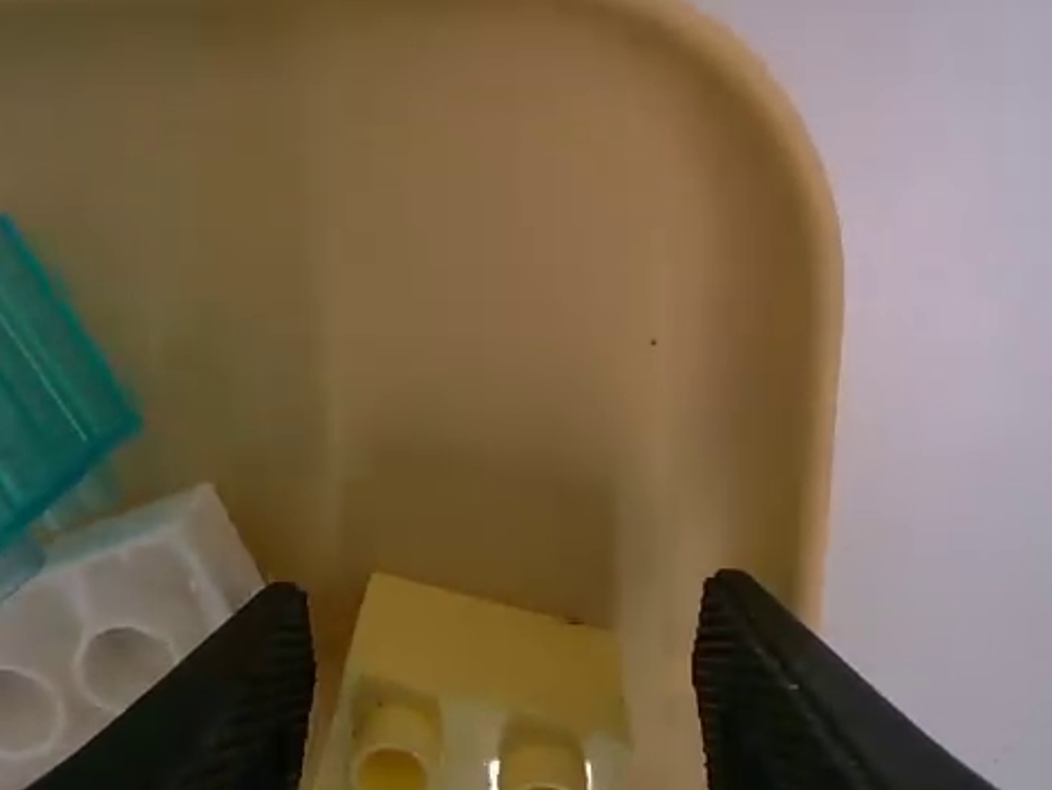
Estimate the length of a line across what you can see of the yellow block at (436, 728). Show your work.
Physical span ~ 3.0 cm
Edges: (339, 704), (615, 774)
Span in pixels = sqrt((615 - 339)**2 + (774 - 704)**2) = 285 px
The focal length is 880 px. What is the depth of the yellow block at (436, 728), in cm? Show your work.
Depth = focal length * physical span / span in pixels = 880 * 3.0 / 285 = 9.3 cm
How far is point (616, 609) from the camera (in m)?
0.112
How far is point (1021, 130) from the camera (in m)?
0.096
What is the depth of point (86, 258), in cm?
10.3
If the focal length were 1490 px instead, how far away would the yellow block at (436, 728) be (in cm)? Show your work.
Depth = focal length * physical span / span in pixels = 1490 * 3.0 / 285 = 15.7 cm
